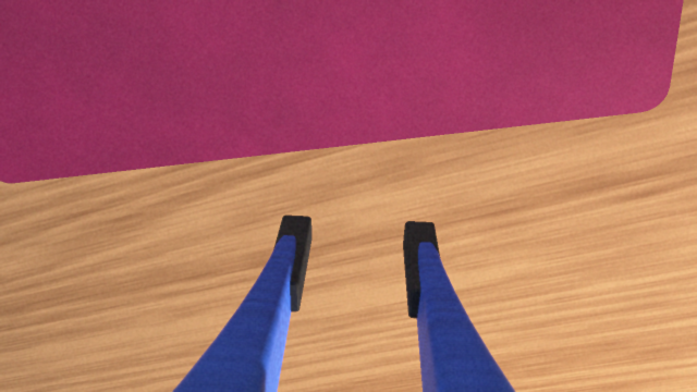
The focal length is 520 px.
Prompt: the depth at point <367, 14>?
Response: Point <367, 14> sits about 27.8 centimeters away.

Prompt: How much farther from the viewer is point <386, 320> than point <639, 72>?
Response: It's 11.4 centimeters deeper.

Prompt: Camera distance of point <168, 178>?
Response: Depth: 34.4 centimeters.

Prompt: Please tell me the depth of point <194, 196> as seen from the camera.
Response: 35.0 centimeters from the camera.

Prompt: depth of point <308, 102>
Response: Somewhere near 30.7 centimeters.

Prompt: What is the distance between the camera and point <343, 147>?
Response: Approximately 32.1 centimeters.

